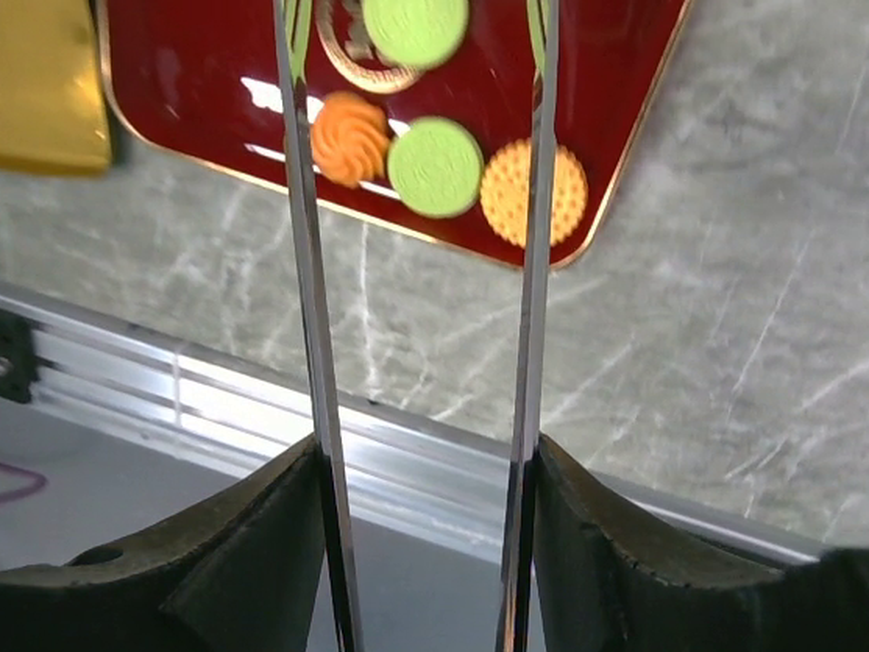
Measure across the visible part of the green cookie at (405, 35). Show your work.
True size ≈ 4.1 cm
Edge pixels: (368, 35), (464, 35)
Size in the image = 464 - 368 = 96 px
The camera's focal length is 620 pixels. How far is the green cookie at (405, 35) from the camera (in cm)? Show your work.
Distance from the camera = focal length * true size / size in the image = 620 * 4.1 / 96 = 26.5 cm
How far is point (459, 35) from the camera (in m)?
0.251
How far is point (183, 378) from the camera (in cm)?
39.6
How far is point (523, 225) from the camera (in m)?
0.283
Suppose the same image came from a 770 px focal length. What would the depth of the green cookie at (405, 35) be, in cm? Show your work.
Distance from the camera = focal length * true size / size in the image = 770 * 4.1 / 96 = 32.9 cm
